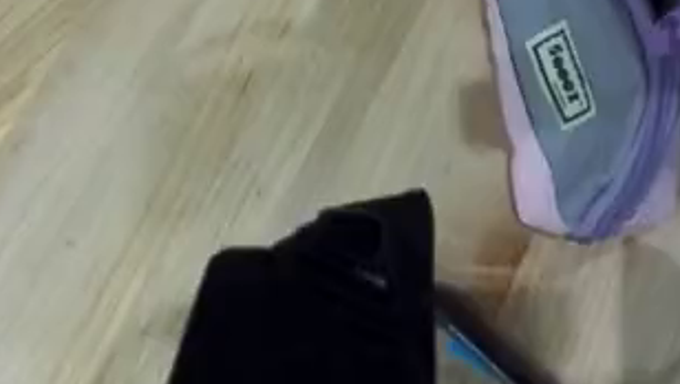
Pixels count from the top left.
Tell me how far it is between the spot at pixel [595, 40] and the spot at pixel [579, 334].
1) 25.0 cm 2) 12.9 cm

2)

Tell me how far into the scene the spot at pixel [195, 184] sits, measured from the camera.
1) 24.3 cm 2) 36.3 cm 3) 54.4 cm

2)

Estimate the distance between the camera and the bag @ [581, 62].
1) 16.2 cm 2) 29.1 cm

2)

